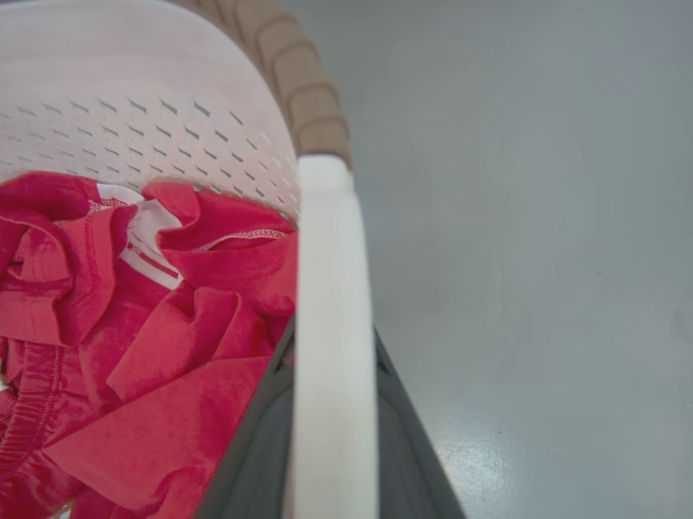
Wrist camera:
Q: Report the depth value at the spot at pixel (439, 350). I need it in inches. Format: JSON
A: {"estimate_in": 7.0}
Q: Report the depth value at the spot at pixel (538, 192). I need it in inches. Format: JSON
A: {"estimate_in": 7.0}
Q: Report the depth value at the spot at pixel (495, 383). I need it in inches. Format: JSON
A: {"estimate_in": 6.6}
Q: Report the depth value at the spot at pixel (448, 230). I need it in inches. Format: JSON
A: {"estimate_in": 7.3}
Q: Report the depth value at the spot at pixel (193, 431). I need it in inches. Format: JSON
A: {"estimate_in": 5.5}
